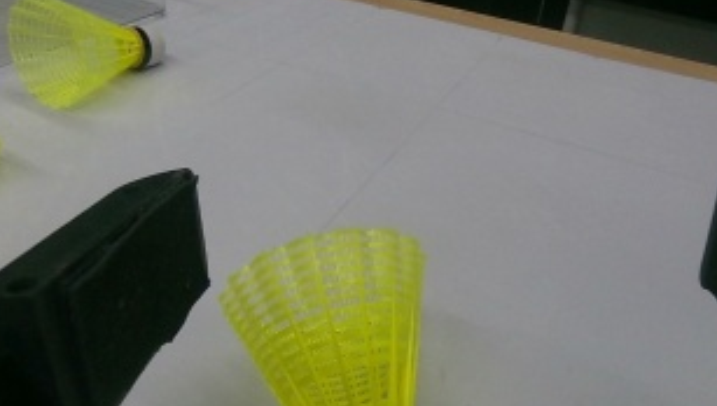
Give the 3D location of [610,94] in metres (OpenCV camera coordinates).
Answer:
(0.176, -0.076, 0.335)

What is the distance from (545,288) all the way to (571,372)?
0.125 ft

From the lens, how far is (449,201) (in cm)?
24.5

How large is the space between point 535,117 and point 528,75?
2.46 inches

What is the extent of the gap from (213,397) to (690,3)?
1.600 metres

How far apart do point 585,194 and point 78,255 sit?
9.41 inches

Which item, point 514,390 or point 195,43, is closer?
point 514,390

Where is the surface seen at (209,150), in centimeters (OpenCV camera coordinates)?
(-7.8, -2.8, 27.6)

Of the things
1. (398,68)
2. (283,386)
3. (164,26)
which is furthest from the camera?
(164,26)

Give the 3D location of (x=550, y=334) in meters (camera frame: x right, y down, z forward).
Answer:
(0.072, 0.049, 0.186)

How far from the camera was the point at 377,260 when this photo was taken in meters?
0.143

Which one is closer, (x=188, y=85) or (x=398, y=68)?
(x=188, y=85)

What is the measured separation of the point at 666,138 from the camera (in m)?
0.292

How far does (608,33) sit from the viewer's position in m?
1.447

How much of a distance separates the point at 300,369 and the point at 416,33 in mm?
335

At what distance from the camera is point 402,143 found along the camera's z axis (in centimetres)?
28.4

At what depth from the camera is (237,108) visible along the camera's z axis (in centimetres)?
31.0

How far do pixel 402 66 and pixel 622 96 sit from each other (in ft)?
0.512

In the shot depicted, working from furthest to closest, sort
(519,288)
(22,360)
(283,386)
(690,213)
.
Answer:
(690,213) > (519,288) > (283,386) > (22,360)

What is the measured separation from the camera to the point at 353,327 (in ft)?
0.445

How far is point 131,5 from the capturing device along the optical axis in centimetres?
40.3

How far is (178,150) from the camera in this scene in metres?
0.276

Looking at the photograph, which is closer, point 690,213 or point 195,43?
point 690,213
